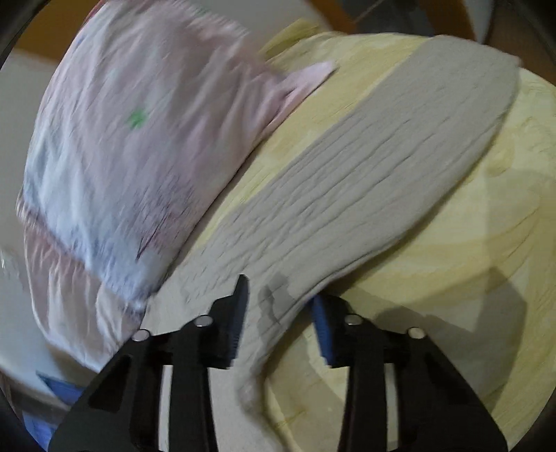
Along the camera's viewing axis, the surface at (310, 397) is 0.094 meters out.
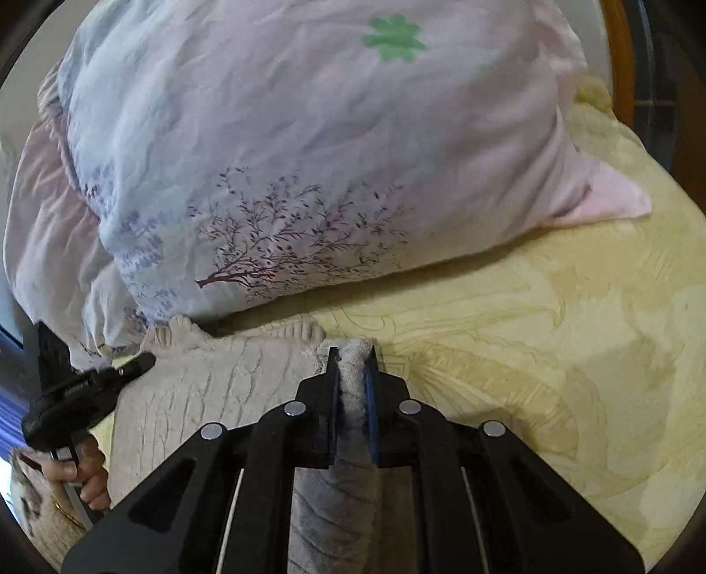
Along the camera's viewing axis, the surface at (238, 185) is 0.114 meters out.
